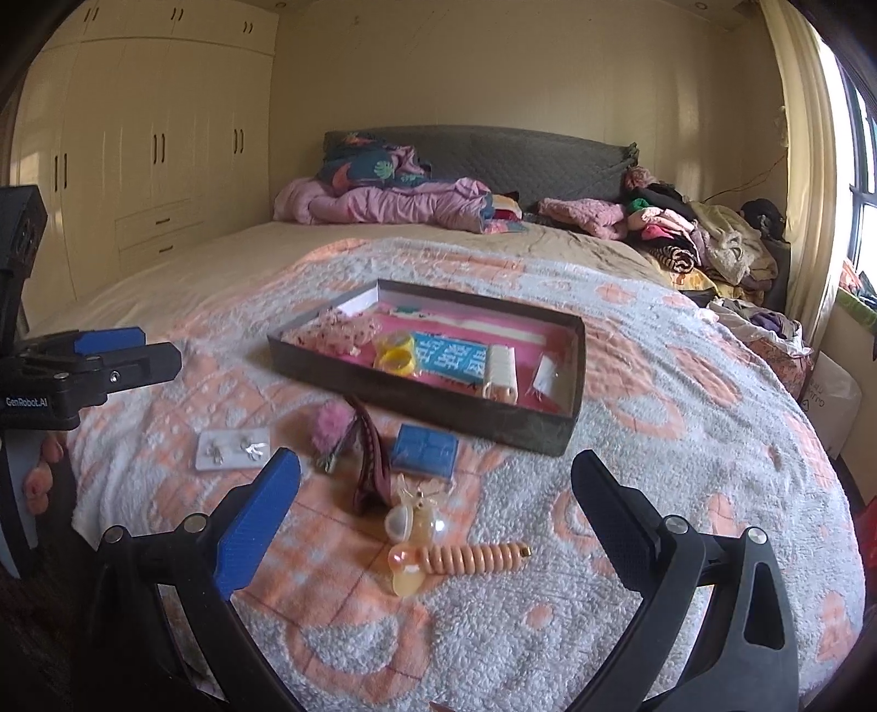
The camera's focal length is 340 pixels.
Estimate the small blue packet @ (421,451)'s real width, not how big it looks in the image. Measure in centimetres. Digits only.
4.2
How far is the shallow dark box @ (516,426) from where the picture was taken (centimetres)? Digits only.
24.3
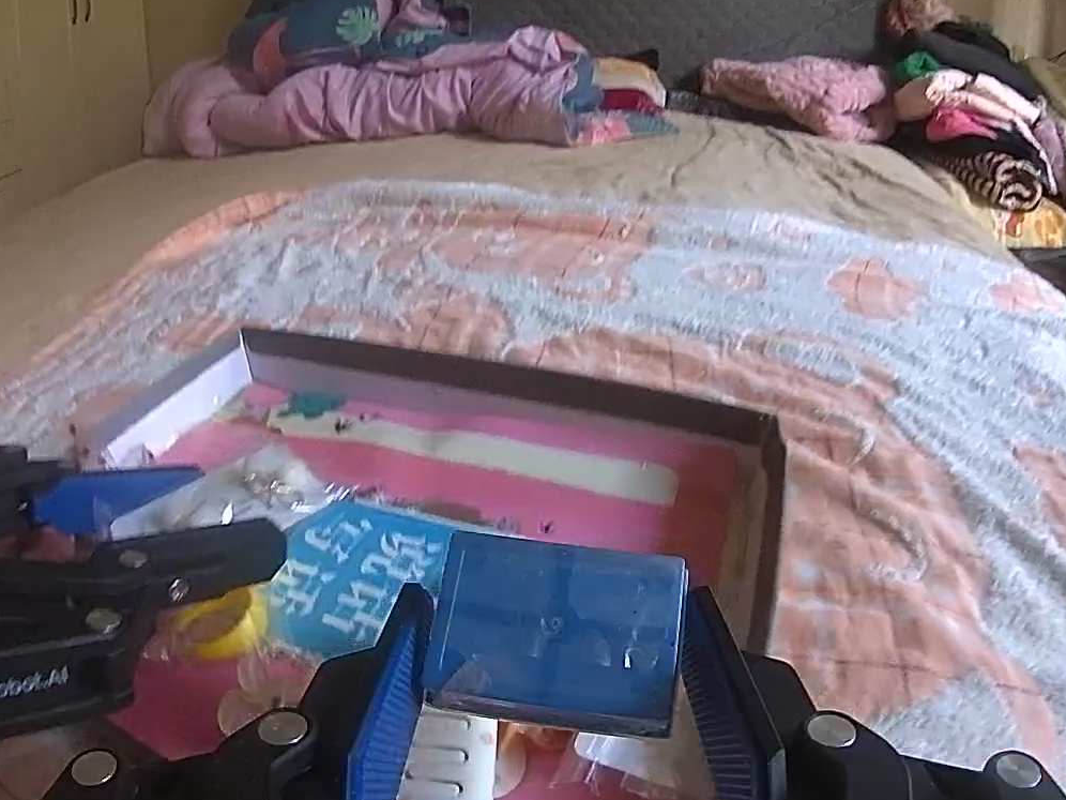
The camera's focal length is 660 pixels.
Estimate the small blue box @ (547,633)'s real width, not how big it looks in the image. Measure in centimetres. Digits only.
3.9
How far is the small blue box @ (547,633) from where the picture was taken (centimetres)? Digits only.
10.2
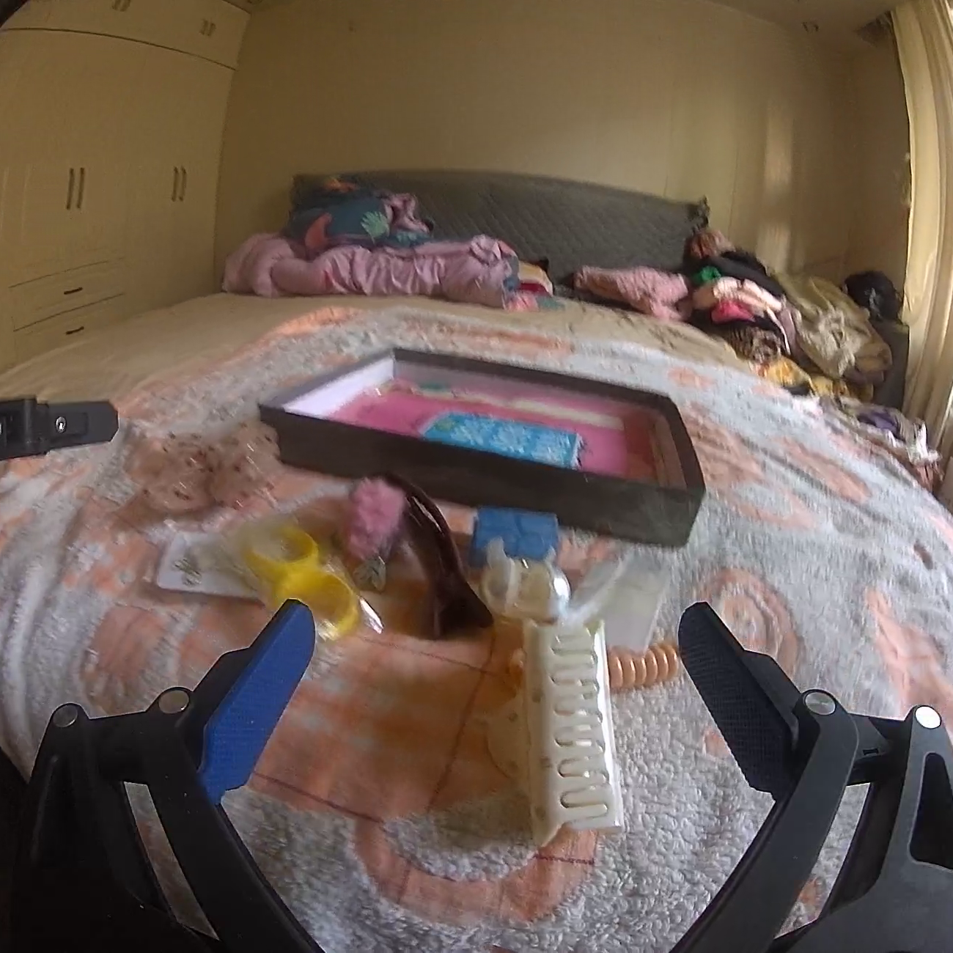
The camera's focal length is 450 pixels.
Estimate the pink pompom @ (376,504)'s real width, not how big it looks in the image. Measure in centimetres. Digits only.
2.5
How far is the white comb clip @ (559,739) from where the picture was taken (centimetres)? Digits only.
11.5
